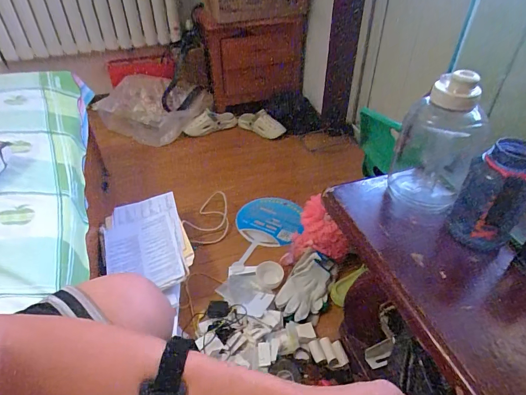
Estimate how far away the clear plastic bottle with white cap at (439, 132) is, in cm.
60.7
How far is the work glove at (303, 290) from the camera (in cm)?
104.9
